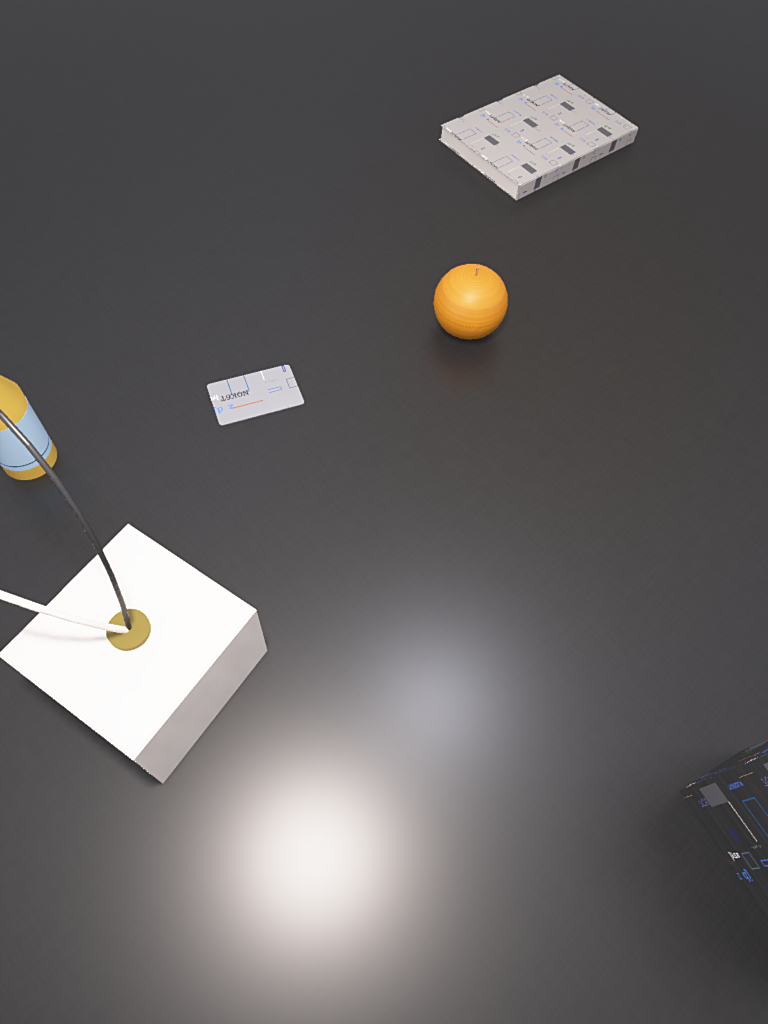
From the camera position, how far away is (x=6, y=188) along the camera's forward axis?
849mm

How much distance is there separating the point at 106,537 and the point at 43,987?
0.330 metres

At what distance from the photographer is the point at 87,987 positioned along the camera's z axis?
18.15 inches

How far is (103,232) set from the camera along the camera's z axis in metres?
0.819

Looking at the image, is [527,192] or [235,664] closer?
[235,664]

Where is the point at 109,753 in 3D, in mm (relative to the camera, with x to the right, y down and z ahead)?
(-206, 181, 534)

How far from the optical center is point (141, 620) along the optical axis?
1.603 feet

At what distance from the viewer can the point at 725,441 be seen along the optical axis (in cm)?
71.3

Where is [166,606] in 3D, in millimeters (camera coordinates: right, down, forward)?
(-153, 66, 500)

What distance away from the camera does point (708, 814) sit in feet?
1.696

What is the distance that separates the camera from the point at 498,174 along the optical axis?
0.891 metres

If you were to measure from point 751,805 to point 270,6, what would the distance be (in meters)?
1.225

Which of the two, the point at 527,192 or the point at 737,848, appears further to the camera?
the point at 527,192

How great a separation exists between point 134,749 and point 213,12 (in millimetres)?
1103

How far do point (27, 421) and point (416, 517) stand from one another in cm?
34.5

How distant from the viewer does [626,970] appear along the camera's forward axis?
0.481m

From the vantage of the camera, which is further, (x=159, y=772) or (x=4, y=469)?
(x=4, y=469)
